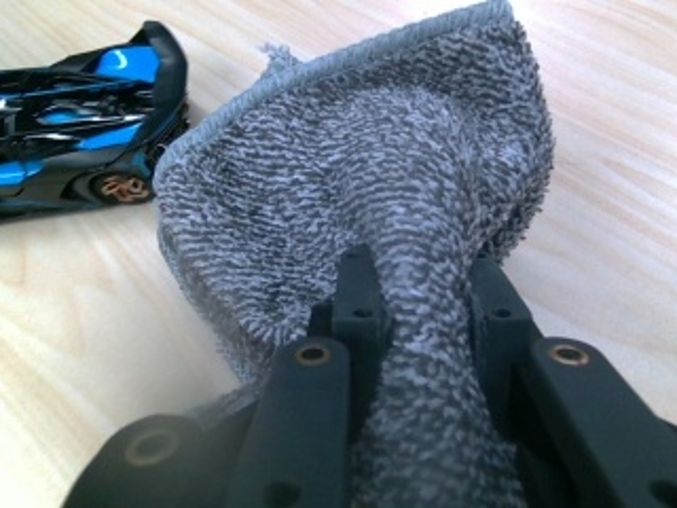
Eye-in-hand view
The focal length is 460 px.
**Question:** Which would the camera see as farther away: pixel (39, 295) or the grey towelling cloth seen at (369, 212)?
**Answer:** pixel (39, 295)

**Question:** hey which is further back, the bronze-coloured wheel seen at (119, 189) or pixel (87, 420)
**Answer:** bronze-coloured wheel seen at (119, 189)

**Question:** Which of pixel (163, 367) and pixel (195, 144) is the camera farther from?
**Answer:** pixel (163, 367)

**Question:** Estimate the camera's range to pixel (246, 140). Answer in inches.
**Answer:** 4.4

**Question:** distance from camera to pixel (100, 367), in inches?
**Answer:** 6.6

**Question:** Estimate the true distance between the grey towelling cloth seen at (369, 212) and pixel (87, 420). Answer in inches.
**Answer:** 5.1

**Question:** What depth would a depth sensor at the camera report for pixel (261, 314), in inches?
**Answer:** 3.7

